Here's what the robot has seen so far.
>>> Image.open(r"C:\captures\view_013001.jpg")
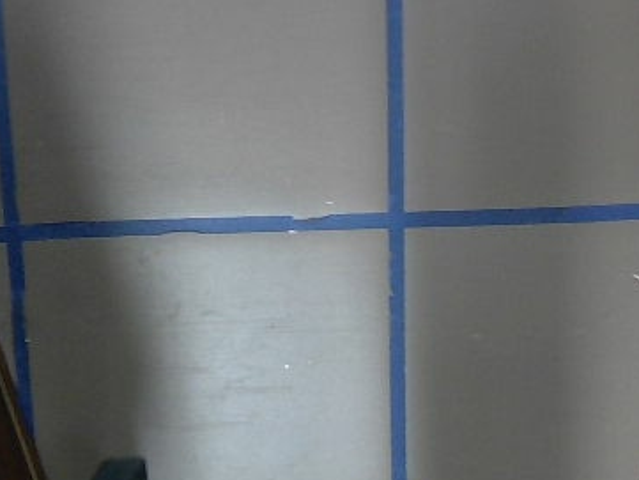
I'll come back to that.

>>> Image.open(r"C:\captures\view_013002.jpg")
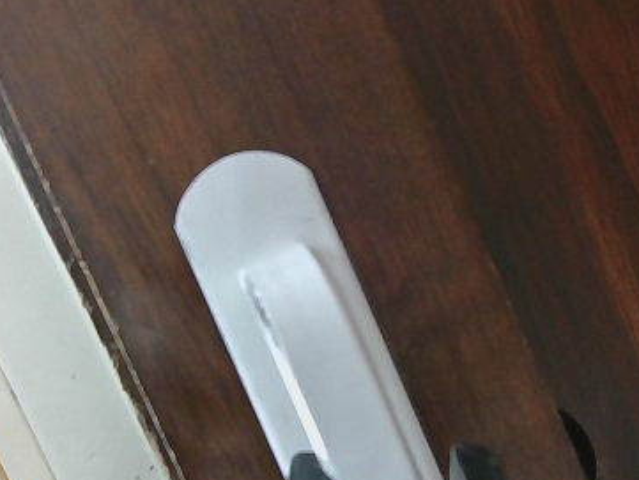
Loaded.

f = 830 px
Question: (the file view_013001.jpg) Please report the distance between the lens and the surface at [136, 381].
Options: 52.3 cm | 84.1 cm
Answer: 52.3 cm

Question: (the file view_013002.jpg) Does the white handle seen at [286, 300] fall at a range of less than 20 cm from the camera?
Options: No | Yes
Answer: Yes

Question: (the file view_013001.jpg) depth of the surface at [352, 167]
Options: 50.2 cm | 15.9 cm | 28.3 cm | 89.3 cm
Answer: 50.2 cm

